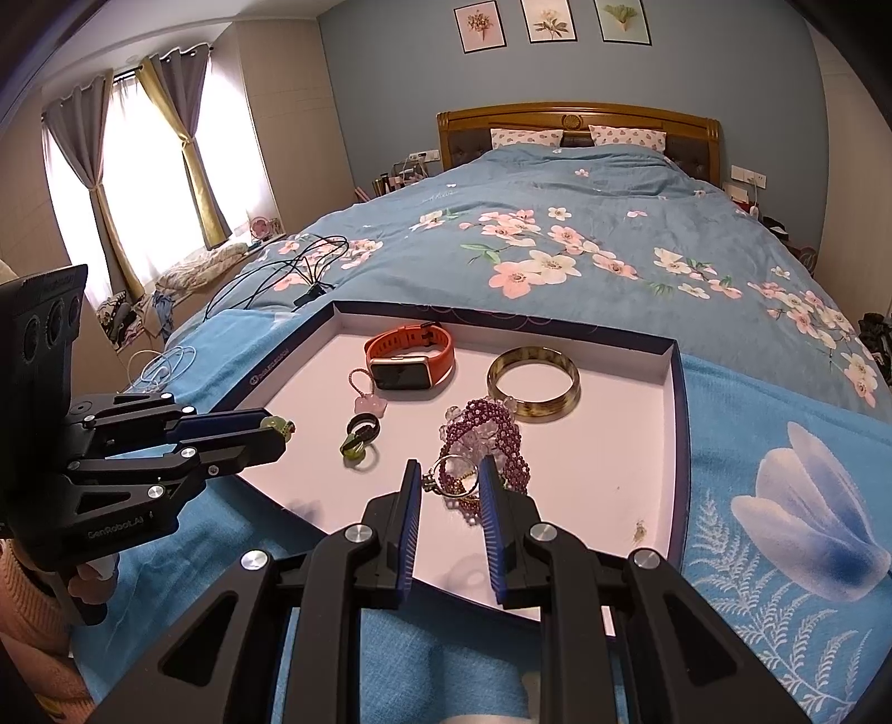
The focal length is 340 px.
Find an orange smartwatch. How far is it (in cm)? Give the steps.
Position in the image: (391, 370)
Endpoints: (367, 365), (454, 351)
Size in the image = √((454 − 367)² + (365 − 351)²) = 88 px
Real size ≈ 6.1 cm
Distance = focal length × real size ÷ size in the image = 340 × 6.1 ÷ 88 = 23.6 cm
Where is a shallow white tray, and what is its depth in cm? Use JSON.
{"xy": [605, 466], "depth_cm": 17.0}
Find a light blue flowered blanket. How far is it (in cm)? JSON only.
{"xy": [608, 275], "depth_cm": 47.0}
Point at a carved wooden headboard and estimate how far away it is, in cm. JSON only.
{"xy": [466, 124], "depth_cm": 174.1}
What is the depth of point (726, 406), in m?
0.17
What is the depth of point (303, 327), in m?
0.29
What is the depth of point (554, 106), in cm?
144.5
